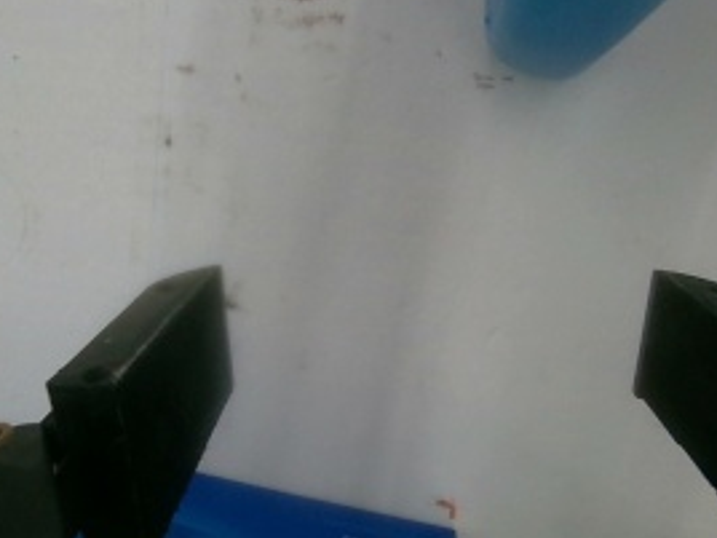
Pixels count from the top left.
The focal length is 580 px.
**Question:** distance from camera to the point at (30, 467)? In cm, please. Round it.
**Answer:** 6 cm

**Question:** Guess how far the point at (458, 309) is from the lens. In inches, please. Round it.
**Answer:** 10 in

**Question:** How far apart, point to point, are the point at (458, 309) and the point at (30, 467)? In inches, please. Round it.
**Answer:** 8 in

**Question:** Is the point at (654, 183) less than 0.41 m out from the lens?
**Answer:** yes

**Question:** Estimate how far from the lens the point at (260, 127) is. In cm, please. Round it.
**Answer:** 25 cm

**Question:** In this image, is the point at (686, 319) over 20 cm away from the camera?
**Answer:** no

